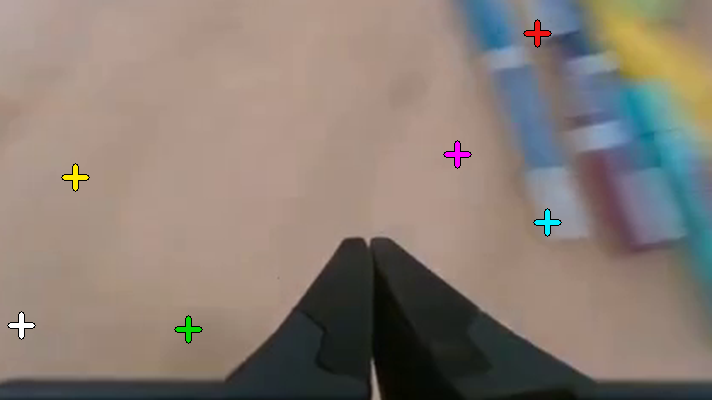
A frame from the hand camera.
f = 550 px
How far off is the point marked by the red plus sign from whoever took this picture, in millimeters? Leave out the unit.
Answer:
304
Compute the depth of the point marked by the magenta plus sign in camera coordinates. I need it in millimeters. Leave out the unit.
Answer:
265
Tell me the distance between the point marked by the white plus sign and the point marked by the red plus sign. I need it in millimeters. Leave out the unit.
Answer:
279
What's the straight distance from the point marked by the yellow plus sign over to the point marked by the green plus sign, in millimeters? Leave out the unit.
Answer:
74
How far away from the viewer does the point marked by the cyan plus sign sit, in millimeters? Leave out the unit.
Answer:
264
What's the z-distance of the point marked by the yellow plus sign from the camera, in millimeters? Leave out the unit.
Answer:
206
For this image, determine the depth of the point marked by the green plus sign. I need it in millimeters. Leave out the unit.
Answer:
198
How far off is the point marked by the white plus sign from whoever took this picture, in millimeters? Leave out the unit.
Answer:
182
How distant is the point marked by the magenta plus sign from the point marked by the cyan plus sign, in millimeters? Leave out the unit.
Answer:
52
